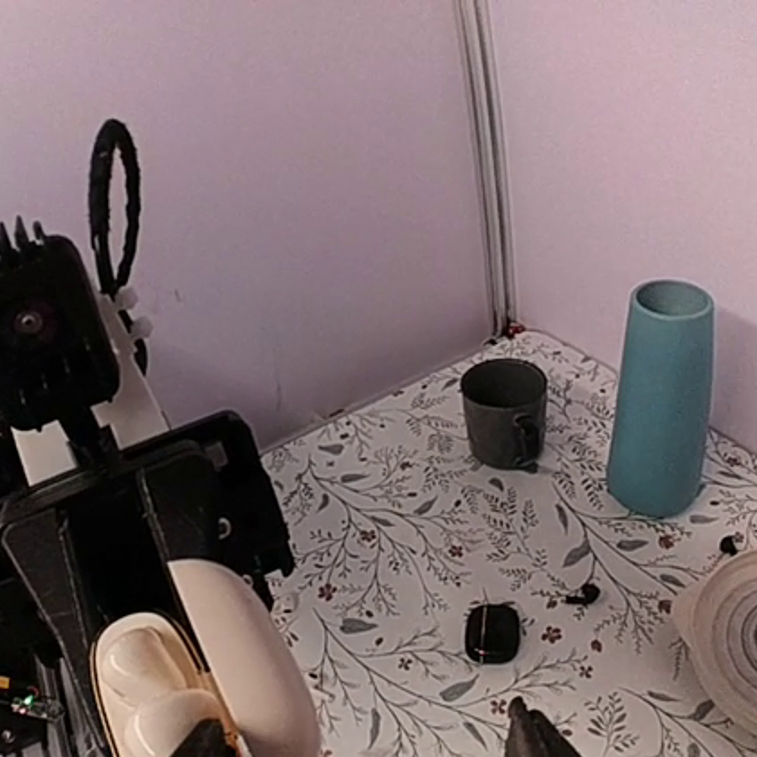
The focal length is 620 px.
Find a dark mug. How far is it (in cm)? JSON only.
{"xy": [505, 383], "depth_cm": 64.8}
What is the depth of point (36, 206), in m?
0.54
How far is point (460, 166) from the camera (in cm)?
75.9
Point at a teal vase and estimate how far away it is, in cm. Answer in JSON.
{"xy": [669, 343], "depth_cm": 44.0}
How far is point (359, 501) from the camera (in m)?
0.65
